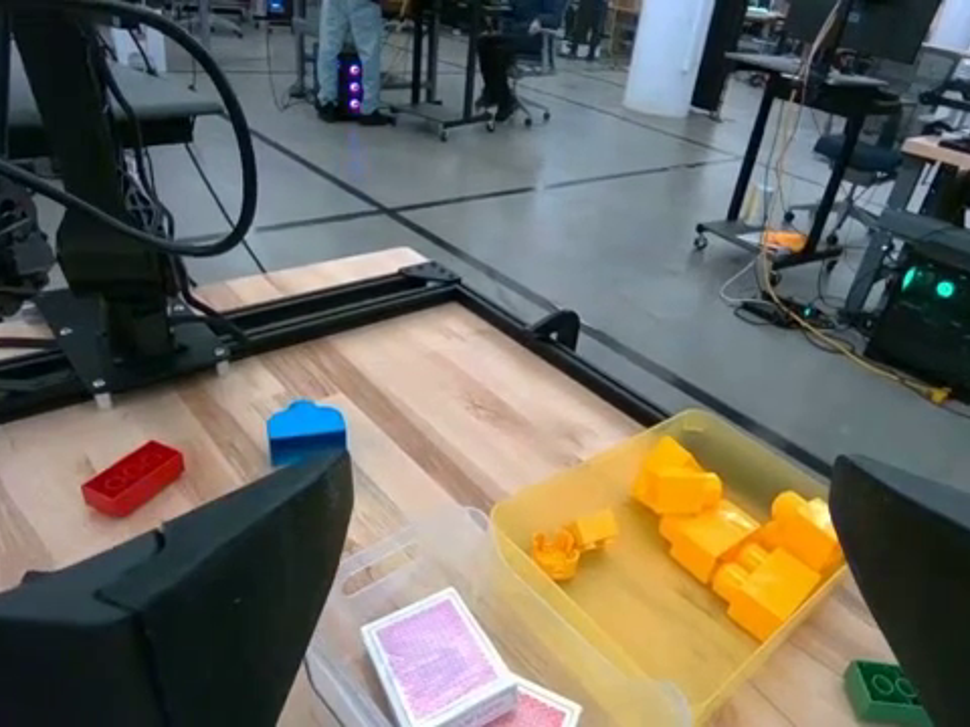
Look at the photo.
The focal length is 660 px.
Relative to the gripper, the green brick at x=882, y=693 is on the right.
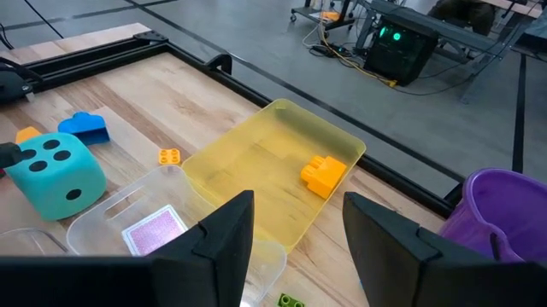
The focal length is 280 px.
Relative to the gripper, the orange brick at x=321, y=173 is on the right.
